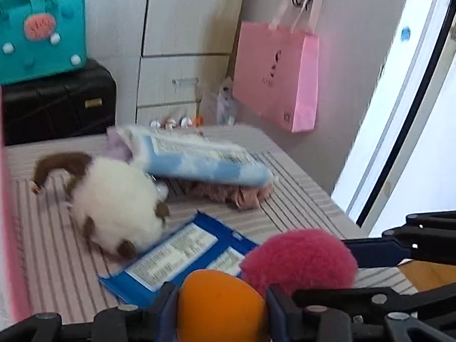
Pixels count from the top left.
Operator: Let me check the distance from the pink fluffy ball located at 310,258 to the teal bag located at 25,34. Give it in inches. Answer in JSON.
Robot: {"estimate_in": 34.1}
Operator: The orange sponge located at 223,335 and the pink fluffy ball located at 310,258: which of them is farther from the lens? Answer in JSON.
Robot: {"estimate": "pink fluffy ball"}
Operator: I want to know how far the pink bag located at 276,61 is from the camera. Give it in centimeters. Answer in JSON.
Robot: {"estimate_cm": 98.4}
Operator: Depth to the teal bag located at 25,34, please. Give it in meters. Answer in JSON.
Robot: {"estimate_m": 0.742}
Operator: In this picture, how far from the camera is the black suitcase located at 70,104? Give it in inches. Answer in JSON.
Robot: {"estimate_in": 35.3}
